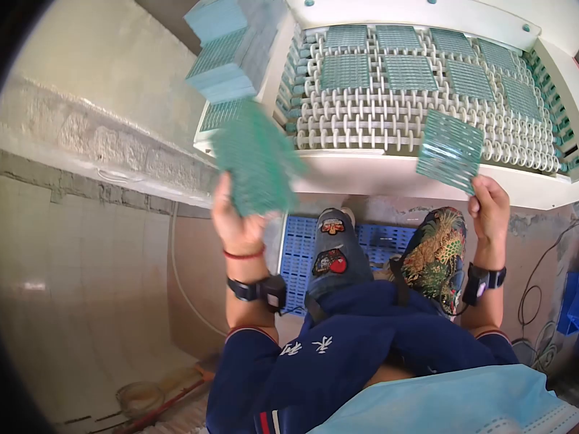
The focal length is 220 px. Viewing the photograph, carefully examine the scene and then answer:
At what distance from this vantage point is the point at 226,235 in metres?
0.306

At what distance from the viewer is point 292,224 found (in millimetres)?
1387

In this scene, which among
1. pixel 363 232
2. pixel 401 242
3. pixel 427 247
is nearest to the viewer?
pixel 427 247

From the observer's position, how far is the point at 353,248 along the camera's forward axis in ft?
2.000

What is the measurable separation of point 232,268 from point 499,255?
0.438 meters

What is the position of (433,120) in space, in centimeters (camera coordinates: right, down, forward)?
(21.7, -15.3, 26.8)

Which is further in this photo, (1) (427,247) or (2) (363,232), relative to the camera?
(2) (363,232)

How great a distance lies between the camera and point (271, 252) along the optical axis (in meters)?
1.457

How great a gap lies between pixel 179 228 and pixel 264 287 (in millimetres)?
1827

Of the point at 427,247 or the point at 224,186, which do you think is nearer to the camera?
the point at 224,186

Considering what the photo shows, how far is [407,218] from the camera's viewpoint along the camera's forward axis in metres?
1.127

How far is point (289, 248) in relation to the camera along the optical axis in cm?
138.0

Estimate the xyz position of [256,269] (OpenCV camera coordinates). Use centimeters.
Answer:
(-5.2, 8.1, 33.6)

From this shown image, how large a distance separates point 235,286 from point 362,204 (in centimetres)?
107.0

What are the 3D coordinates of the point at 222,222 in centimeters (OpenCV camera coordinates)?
(-9.1, 0.8, 29.3)

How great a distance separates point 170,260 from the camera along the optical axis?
1938 mm

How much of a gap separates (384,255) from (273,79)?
1.065 metres

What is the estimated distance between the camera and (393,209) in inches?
46.49

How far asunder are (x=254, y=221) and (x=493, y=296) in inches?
16.47

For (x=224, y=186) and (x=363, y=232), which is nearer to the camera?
(x=224, y=186)

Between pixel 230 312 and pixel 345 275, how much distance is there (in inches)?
11.79

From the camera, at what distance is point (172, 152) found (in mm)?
622

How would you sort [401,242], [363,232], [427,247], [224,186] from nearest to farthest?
[224,186] → [427,247] → [401,242] → [363,232]
